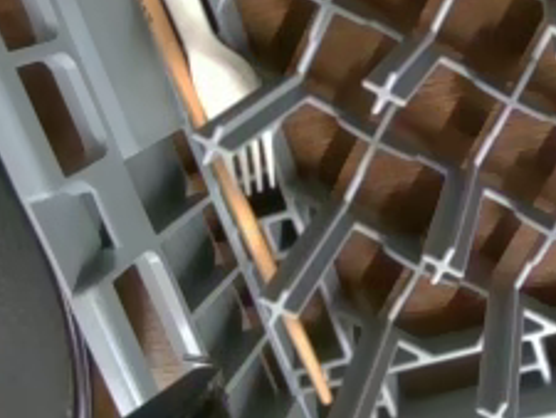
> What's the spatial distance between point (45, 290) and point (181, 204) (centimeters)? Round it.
10
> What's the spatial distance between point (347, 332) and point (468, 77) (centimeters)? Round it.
12
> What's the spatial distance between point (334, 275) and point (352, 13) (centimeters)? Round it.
11
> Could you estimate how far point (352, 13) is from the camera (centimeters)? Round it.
29
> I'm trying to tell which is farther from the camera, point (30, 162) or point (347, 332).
point (347, 332)
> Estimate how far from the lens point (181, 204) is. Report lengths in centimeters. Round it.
32
